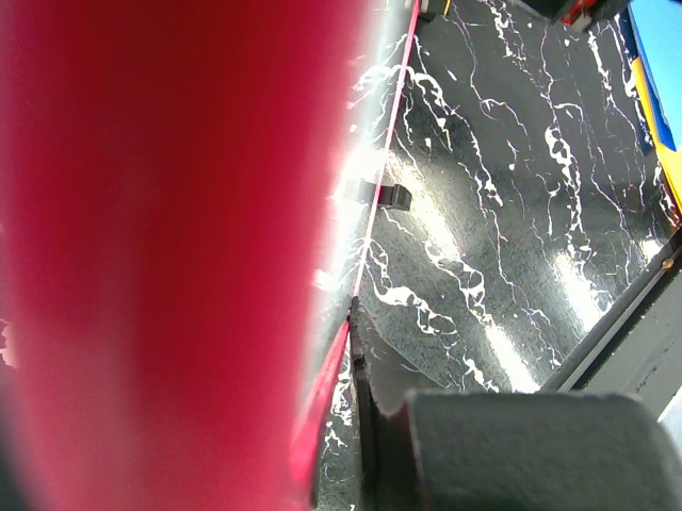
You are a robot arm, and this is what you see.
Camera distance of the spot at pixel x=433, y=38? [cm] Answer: approximately 32.1 cm
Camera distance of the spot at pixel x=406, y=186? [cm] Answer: approximately 31.7 cm
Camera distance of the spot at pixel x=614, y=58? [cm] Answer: approximately 41.3 cm
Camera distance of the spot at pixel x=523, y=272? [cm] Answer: approximately 37.7 cm
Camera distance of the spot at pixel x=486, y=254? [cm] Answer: approximately 35.6 cm
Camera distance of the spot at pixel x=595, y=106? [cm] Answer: approximately 40.6 cm
